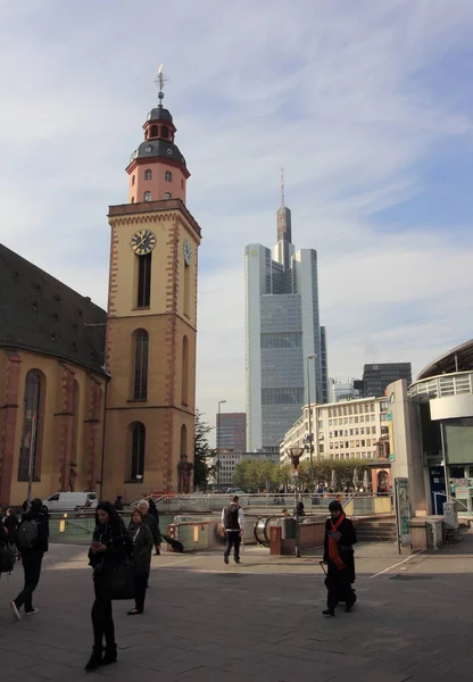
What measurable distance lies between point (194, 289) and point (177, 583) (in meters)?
39.9

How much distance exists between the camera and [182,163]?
51188mm

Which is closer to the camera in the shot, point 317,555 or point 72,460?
point 317,555

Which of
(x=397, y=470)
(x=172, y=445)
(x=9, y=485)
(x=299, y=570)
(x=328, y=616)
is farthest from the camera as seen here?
(x=172, y=445)

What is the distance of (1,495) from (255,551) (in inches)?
813

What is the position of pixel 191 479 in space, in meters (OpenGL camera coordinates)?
(-3.24, -9.97, -46.56)

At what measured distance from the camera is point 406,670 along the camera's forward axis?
253 inches

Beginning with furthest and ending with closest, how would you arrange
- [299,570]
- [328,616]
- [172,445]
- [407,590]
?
1. [172,445]
2. [299,570]
3. [407,590]
4. [328,616]

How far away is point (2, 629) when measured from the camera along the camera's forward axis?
8617mm

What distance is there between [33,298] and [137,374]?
29.1ft

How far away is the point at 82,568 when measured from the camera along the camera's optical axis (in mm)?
15789

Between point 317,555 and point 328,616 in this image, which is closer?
point 328,616

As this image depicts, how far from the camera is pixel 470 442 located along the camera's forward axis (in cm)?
2728

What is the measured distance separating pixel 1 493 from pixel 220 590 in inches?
1031

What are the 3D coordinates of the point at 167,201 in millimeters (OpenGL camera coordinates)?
(-5131, 10389, -48125)

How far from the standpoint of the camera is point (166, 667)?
6672mm

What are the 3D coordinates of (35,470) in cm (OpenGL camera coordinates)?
(-1191, -766, -3828)

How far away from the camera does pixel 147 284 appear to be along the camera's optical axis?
156ft

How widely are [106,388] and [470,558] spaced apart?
33.4 m

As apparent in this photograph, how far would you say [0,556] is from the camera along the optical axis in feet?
28.8

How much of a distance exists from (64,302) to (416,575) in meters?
39.6

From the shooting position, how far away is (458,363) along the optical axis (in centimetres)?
3244
